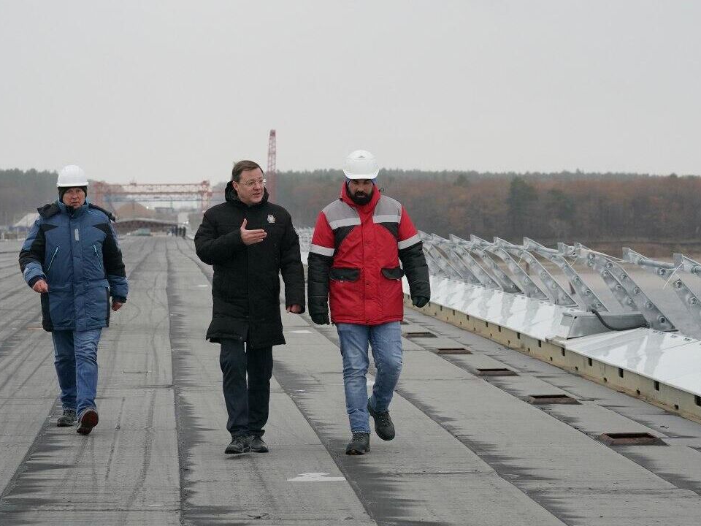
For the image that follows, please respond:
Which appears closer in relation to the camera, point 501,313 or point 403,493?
point 403,493

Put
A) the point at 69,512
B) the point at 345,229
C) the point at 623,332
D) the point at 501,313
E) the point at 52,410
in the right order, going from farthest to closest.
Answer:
the point at 501,313, the point at 623,332, the point at 52,410, the point at 345,229, the point at 69,512

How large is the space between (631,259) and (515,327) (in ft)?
11.7

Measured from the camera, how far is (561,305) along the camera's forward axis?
59.1 ft

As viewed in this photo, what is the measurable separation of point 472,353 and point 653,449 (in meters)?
7.50

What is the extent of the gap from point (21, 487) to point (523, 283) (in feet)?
44.7

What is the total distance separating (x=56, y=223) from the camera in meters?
9.89

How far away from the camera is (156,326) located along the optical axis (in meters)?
20.5

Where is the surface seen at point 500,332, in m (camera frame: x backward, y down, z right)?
(-18.87, 1.08, 2.32)

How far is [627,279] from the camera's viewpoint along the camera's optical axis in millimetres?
14381

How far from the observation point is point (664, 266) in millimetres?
13638

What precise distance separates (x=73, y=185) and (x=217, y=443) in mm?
2368

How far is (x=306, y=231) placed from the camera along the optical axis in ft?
193

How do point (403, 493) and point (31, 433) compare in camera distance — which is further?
point (31, 433)

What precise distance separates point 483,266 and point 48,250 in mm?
14868

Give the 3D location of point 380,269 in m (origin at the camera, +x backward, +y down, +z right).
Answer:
(-8.91, 0.05, 0.21)

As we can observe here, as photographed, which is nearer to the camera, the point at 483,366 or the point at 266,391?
the point at 266,391

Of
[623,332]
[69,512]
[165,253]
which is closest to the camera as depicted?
[69,512]

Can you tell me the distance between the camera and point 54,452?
29.2ft

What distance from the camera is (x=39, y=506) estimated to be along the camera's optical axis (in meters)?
7.14

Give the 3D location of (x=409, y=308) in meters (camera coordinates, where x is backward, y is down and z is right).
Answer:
(-26.49, 0.99, 1.27)

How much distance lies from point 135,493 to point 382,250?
257cm

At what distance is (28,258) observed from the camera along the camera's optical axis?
9772mm
